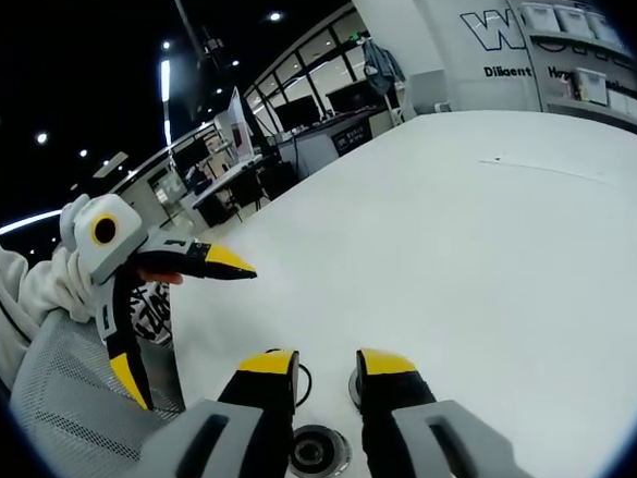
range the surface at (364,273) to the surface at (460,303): 11 cm
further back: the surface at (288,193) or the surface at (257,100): the surface at (257,100)
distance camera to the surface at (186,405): 17 cm
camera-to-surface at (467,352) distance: 12 cm
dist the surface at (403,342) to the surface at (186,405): 23 cm
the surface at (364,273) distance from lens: 24 cm
